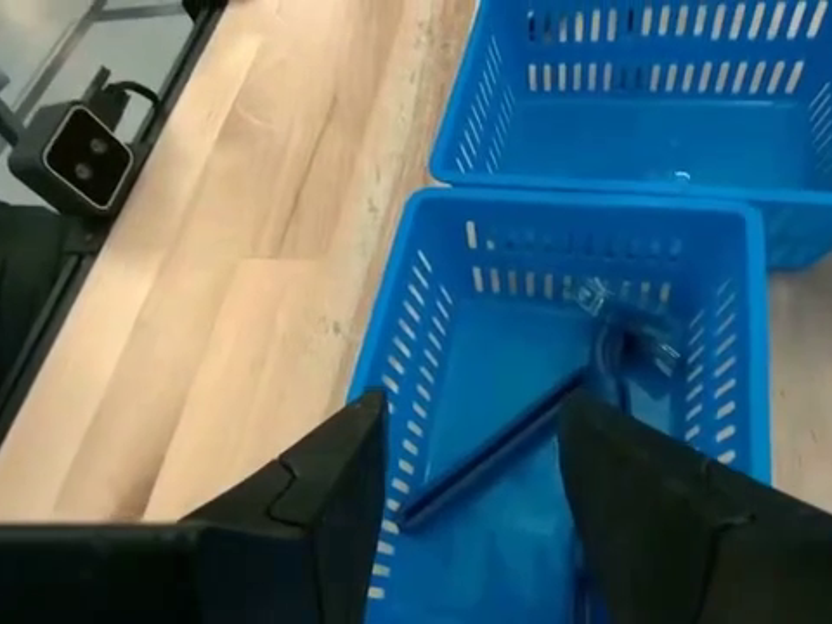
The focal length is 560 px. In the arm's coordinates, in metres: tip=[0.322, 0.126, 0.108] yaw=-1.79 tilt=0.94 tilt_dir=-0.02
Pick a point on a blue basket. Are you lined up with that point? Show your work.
Blue basket: pixel (737, 101)
Where the gripper would land if lowered straight down: (523, 517)
Error right in the image ~ 0.114 m
Error up in the image ~ 0.172 m
Image right, in the arm's axes = (cos(yaw), sin(yaw)) = (cos(-1.79), sin(-1.79)) = (-0.217, -0.976)
Image up, in the arm's axes = (-sin(yaw), cos(yaw)) = (0.976, -0.217)
Move = error right * image right + error up * image up = 0.114 * (-0.217, -0.976) + 0.172 * (0.976, -0.217) = (0.143, -0.149) m
Goal = tip + move = (0.322, 0.126) + (0.143, -0.149) = (0.465, -0.023) m
Length of the move = sqrt(0.143**2 + (-0.149)**2) = 0.207 m
Lined up (within 0.02 m)? 0.207 >= 0.02, so no
